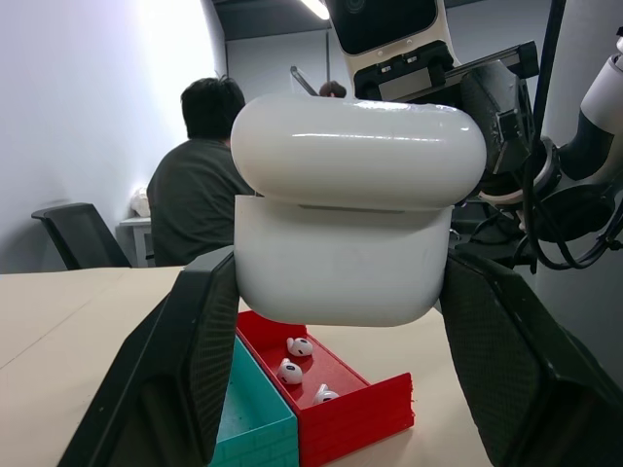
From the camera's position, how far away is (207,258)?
9.1 cm

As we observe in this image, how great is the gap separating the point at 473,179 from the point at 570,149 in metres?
0.295

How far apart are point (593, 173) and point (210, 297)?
0.337m

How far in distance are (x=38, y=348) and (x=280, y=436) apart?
31.2cm

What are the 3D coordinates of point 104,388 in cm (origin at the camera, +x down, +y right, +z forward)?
(2.4, -3.2, 6.0)

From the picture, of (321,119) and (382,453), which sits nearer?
(321,119)

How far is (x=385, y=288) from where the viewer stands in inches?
3.40

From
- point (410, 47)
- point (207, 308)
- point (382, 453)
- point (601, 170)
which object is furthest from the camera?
point (601, 170)

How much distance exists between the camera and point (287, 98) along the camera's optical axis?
7.7 centimetres

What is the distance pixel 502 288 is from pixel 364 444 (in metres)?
0.192

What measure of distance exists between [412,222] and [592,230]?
0.321 meters

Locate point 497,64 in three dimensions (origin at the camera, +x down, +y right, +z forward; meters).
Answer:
(-0.057, 0.064, 0.126)

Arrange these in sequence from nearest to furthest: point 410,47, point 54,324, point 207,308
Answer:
point 207,308
point 410,47
point 54,324

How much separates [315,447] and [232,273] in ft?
0.530

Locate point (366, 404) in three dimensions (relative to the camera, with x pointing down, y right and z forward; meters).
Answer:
(0.099, 0.035, 0.221)

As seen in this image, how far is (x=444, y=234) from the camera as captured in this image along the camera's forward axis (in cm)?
8.7

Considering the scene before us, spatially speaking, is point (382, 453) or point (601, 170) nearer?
point (382, 453)

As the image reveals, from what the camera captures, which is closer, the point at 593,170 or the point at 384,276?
the point at 384,276

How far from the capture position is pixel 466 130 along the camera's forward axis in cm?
7.6

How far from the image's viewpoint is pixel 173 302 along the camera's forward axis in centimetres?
7.1

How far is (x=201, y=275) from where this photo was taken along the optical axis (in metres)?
0.079

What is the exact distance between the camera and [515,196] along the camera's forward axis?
28.3 centimetres

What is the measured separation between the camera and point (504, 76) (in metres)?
0.120
